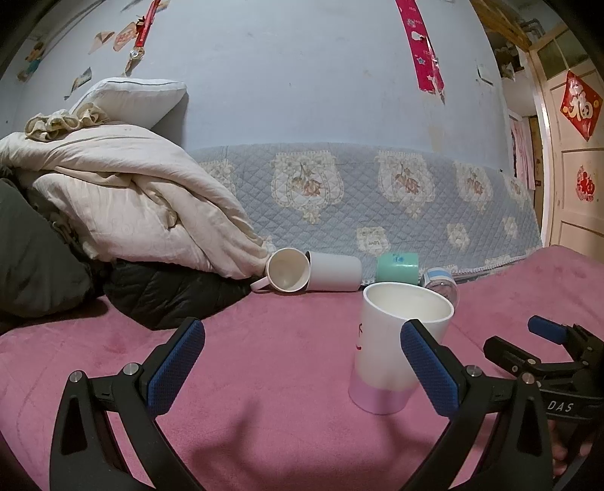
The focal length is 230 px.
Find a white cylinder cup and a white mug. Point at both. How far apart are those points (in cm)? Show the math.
White cylinder cup: pixel (334, 271), depth ~ 44.3 cm
White mug: pixel (289, 270), depth ~ 44.2 cm
Gap in the image plane ~ 8.7 cm
Depth gap = 44.3 - 44.2 = 0.1 cm
Distance = sqrt(gap in the image plane**2 + depth gap**2) = sqrt(8.7**2 + 0.1**2) = 8.7 cm
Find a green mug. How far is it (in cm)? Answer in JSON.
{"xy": [398, 266], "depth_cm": 44.1}
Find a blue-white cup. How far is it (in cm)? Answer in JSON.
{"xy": [442, 283], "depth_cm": 37.4}
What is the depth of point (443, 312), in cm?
16.2
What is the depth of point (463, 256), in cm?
57.4
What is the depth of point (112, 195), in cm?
26.0
